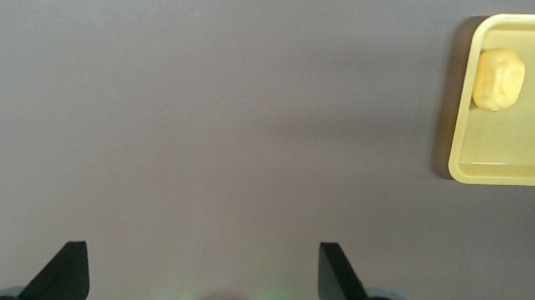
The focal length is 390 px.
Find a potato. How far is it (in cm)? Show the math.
Pixel: (501, 66)
Opposite edges: (493, 110), (505, 49)
Span in the image = sqrt((505 - 493)^2 + (110 - 49)^2) = 62 px
Real span: about 8.8 cm
Distance = focal length * real span / span in the image = 390 * 8.8 / 62 = 55.4 cm
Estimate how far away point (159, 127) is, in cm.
62.7
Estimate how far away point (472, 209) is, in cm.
63.5
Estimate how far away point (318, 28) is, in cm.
57.5
